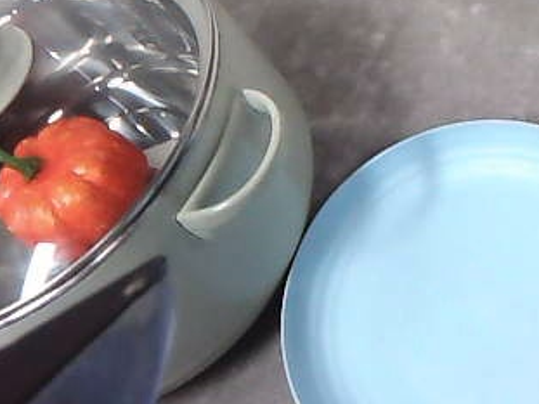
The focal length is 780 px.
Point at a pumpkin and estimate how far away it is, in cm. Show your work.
Location: (68, 182)
Edges: (17, 239), (114, 132)
Apparent span = sqrt((114 - 17)^2 + (239 - 132)^2) = 144 px
Physical span ≈ 7.3 cm
Distance = focal length * physical span / apparent span = 780 * 7.3 / 144 = 39.5 cm
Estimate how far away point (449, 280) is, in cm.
41.4
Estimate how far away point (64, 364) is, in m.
0.091
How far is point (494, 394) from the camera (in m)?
0.374
